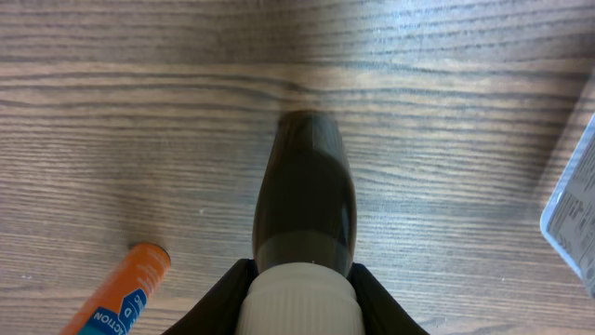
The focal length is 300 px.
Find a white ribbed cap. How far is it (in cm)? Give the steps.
Pixel: (300, 301)
Opposite edges: (244, 299), (355, 299)
Apparent size = 355 − 244 = 111 px
True size ≈ 2.6 cm
Depth = focal length × true size ÷ apparent size = 300 × 2.6 ÷ 111 = 7.0 cm
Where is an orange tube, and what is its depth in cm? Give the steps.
Pixel: (108, 314)
Opposite edges: (102, 284), (139, 314)
Apparent size = √((139 − 102)² + (314 − 284)²) = 48 px
True size ≈ 2.6 cm
Depth = focal length × true size ÷ apparent size = 300 × 2.6 ÷ 48 = 16.2 cm
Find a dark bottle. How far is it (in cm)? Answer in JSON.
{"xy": [304, 218], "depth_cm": 9.4}
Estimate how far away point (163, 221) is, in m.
0.19
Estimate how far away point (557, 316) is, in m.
0.19
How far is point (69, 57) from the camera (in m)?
0.15
